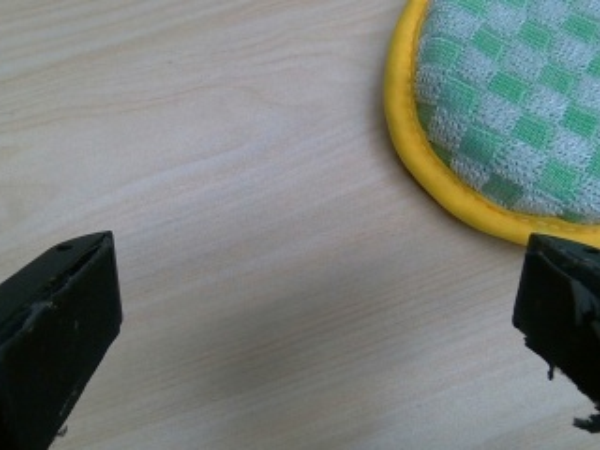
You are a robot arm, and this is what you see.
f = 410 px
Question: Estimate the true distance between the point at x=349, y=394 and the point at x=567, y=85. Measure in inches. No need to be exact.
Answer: approximately 5 in

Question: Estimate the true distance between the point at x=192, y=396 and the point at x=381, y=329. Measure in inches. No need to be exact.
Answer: approximately 3 in

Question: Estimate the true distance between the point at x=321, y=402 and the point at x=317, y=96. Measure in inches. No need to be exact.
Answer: approximately 4 in

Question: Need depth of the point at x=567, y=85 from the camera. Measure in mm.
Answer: approximately 132 mm

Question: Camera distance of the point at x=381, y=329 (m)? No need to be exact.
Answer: approximately 0.14 m

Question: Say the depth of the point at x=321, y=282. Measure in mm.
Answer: approximately 144 mm

